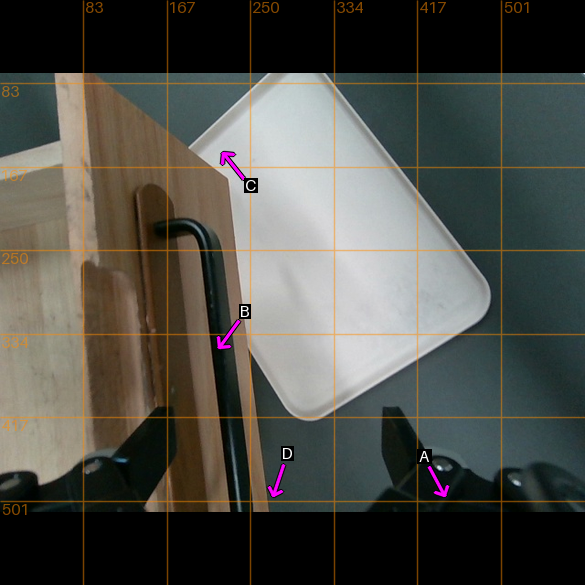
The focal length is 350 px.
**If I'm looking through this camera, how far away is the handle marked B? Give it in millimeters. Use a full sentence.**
The distance between the lens and the handle marked B is 160 millimeters.

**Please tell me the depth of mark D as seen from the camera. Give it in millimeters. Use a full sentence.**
Along the camera's viewing axis, mark D is 446 millimeters out.

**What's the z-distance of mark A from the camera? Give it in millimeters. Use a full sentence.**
By my estimate, mark A is 82 millimeters from the camera.

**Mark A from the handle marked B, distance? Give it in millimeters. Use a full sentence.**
Going straight from mark A to the handle marked B covers 107 millimeters.

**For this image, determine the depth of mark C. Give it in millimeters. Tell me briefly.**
Mark C appears at a camera distance of 462 millimeters.

